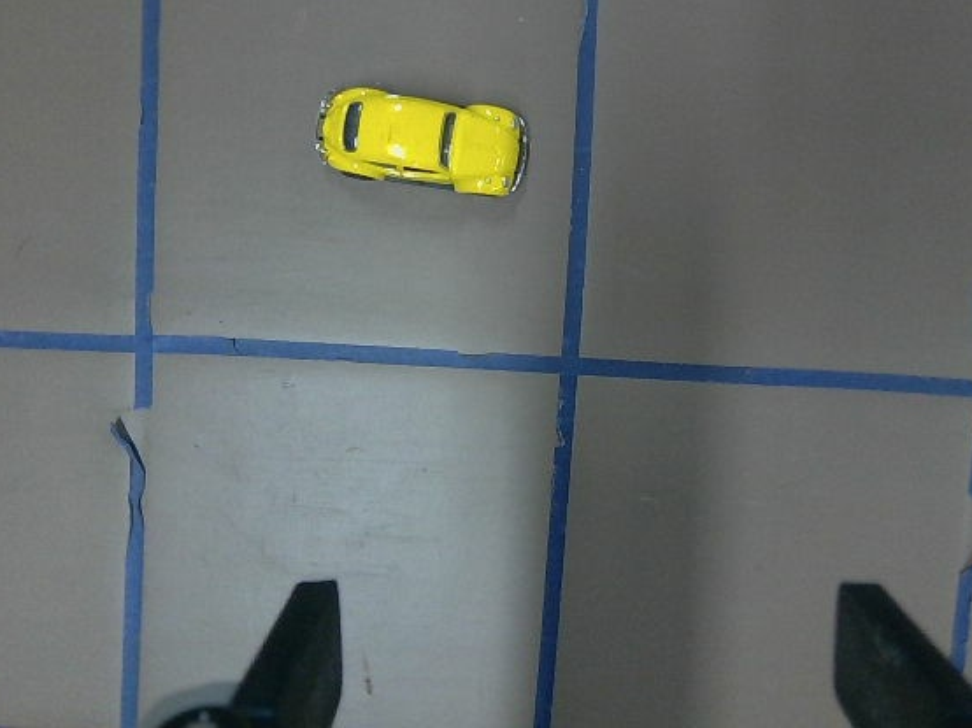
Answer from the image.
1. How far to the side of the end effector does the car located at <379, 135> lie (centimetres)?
Left by 8.6 centimetres.
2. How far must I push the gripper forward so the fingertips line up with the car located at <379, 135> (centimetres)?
Around 28.1 centimetres.
